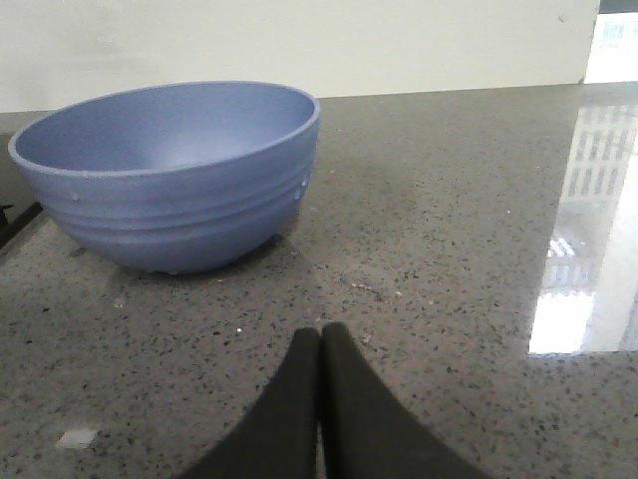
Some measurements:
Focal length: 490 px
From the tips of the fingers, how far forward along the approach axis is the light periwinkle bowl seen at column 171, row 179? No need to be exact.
roughly 9 cm

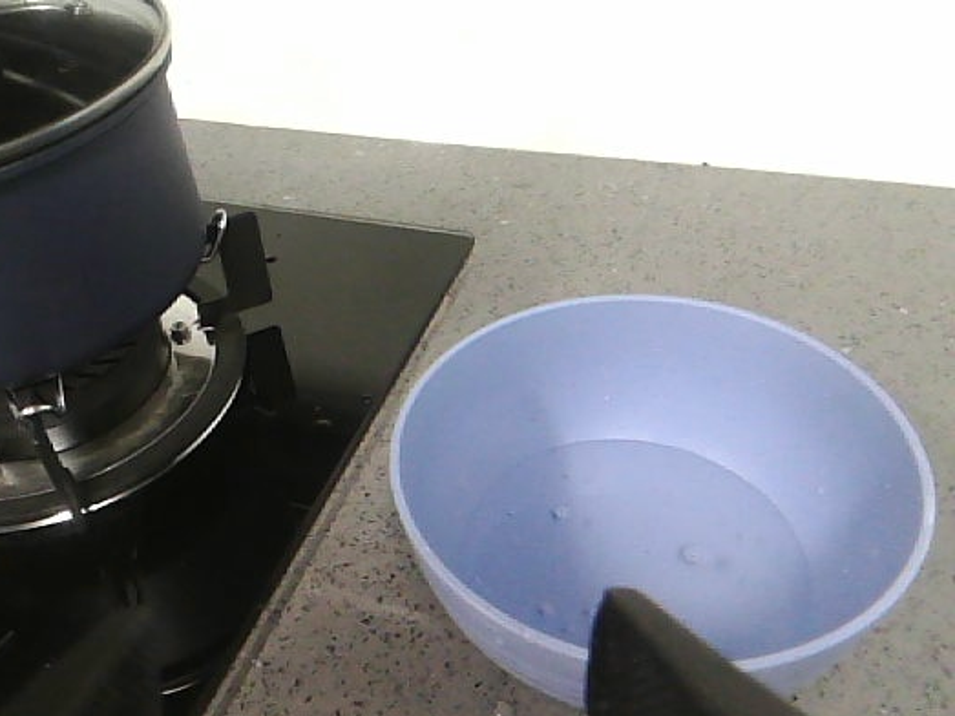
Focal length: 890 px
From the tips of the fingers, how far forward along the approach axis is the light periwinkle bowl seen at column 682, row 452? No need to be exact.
roughly 20 cm

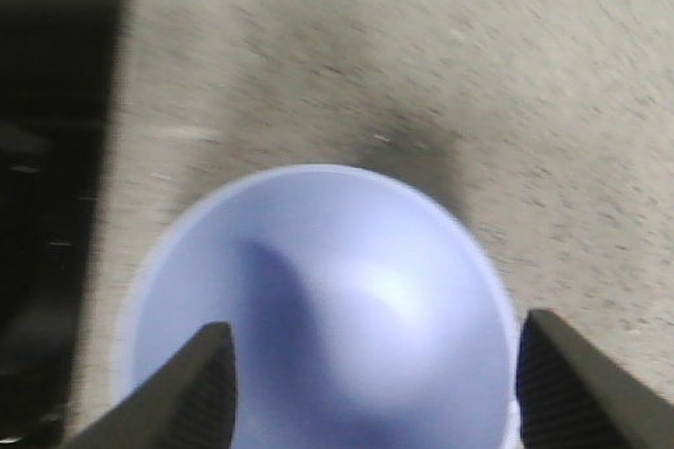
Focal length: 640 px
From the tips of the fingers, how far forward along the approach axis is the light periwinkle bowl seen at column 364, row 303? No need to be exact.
roughly 16 cm

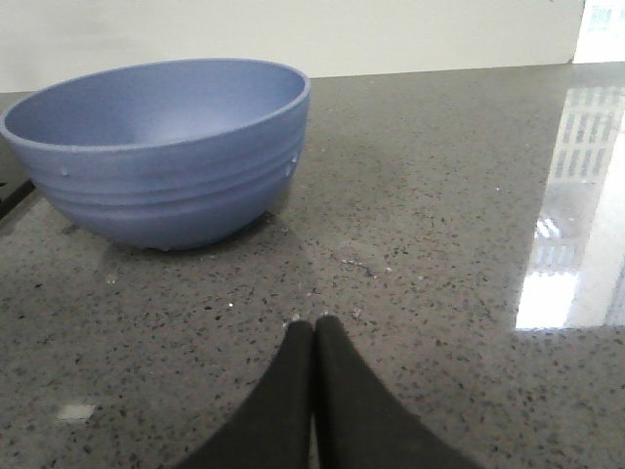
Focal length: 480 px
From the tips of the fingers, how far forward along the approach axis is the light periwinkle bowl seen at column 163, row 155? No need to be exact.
roughly 8 cm

